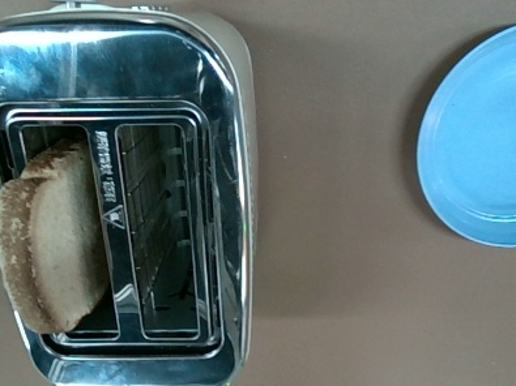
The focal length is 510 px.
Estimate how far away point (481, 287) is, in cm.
52.3
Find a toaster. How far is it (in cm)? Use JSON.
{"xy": [148, 84], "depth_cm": 25.8}
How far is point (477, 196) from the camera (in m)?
0.470
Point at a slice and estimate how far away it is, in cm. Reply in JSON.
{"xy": [48, 235], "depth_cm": 26.7}
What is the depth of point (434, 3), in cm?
40.8
